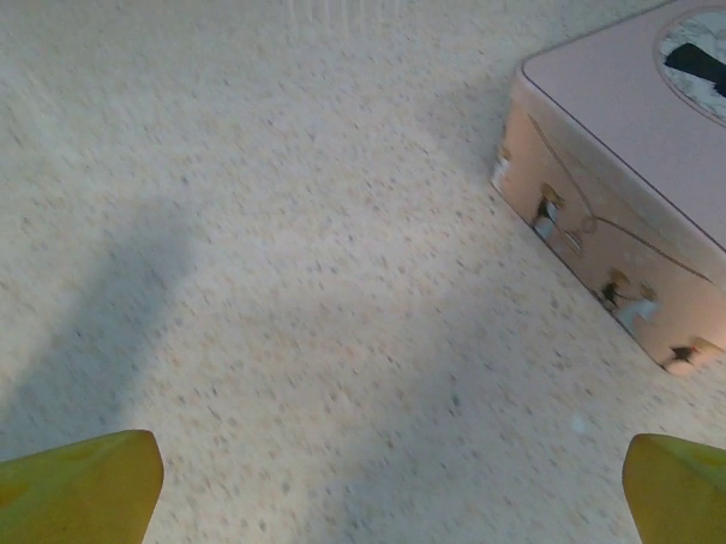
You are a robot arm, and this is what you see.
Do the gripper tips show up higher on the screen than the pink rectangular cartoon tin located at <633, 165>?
No.
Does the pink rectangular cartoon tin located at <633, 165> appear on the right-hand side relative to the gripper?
yes
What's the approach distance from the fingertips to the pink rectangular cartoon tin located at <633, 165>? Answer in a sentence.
The forward offset of the pink rectangular cartoon tin located at <633, 165> from the gripper's fingertips along the gripper's pointing direction is 6.1 in.
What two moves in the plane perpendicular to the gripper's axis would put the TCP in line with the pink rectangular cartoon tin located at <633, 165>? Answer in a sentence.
In the gripper's frame, pointing the fingers straight at the pink rectangular cartoon tin located at <633, 165> calls for a shift of 4.4 in right and 1.0 in up.
